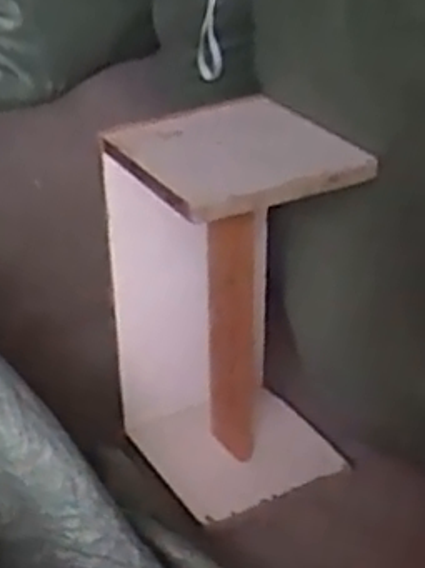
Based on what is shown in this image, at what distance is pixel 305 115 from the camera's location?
1.077 m

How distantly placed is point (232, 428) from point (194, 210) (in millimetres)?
370

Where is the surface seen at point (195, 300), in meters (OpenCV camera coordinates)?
(-0.020, 0.021, 1.136)

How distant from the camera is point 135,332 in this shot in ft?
3.846

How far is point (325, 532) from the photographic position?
3.608ft

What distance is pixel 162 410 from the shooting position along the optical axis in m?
1.232

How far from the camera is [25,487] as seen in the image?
0.876 meters

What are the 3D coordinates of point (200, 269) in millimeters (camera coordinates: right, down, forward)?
(-14, -16, 1099)

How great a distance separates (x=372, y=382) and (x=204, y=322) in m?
0.219

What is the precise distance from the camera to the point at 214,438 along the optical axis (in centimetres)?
121.8

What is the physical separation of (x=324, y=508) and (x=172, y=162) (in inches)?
17.16

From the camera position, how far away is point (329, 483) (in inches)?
44.39

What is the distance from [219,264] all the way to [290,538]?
1.101 ft

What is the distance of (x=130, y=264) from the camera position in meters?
1.106

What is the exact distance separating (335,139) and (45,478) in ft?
1.606

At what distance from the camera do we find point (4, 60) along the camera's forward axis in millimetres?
2556

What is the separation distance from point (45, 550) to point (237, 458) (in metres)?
0.362

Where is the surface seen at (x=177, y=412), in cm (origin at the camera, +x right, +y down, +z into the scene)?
(-4.5, 16.7, 123.0)
